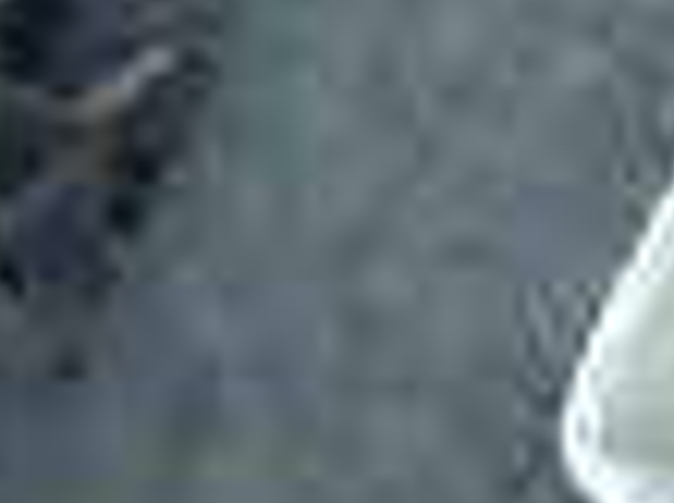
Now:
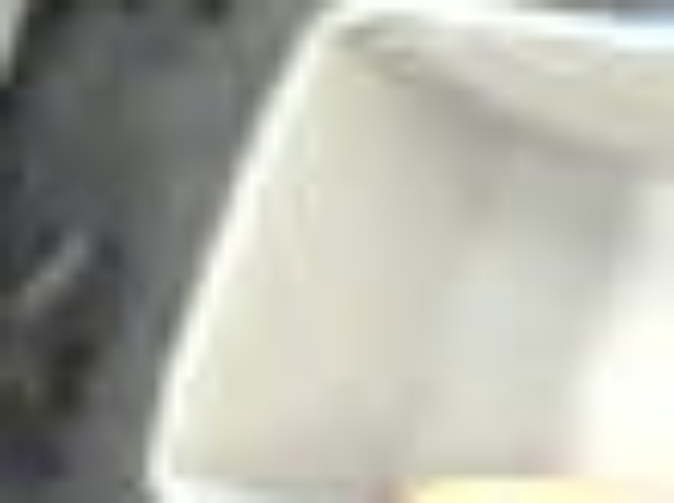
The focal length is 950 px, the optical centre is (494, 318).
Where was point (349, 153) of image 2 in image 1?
out of view
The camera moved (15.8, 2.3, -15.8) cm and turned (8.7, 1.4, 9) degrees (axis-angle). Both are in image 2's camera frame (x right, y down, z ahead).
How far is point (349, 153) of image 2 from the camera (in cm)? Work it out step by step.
Same point in image 1: out of view, so can't triangulate
Estimated depth ≈ 43.2 cm
